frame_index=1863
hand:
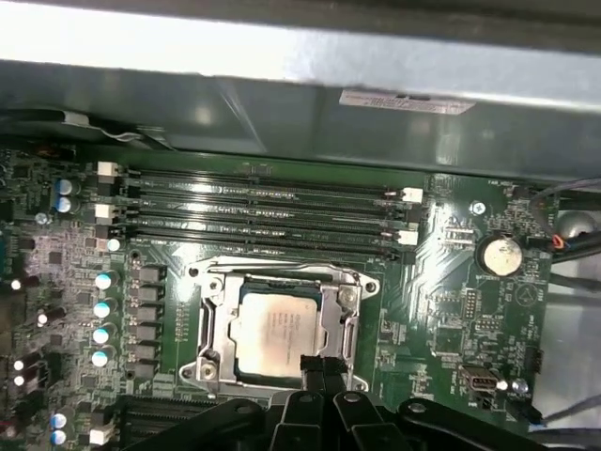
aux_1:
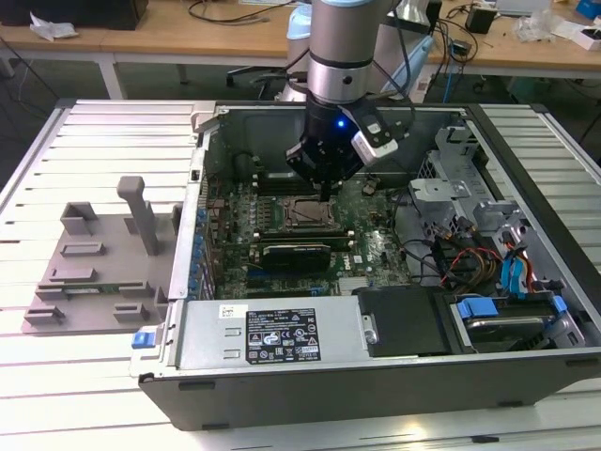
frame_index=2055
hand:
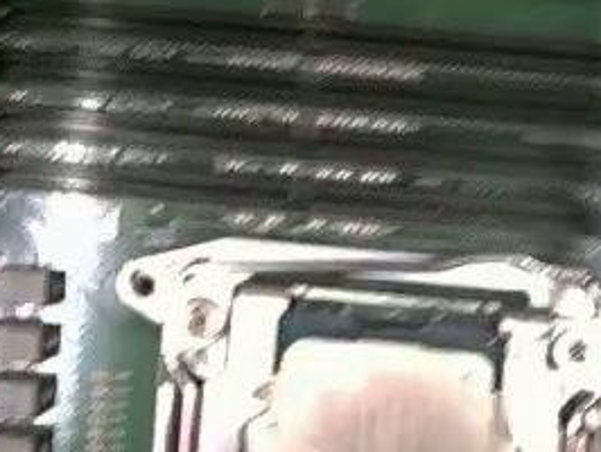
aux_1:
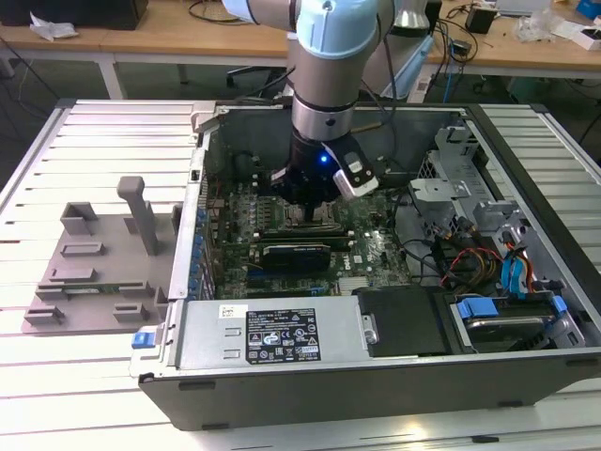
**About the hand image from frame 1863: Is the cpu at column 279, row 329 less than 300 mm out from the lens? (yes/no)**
yes

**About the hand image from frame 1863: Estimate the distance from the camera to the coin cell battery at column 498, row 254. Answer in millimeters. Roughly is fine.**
194 mm

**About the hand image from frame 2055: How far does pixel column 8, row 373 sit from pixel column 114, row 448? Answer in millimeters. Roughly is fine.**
25 mm

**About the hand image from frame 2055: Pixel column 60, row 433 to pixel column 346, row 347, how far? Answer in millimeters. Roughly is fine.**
58 mm

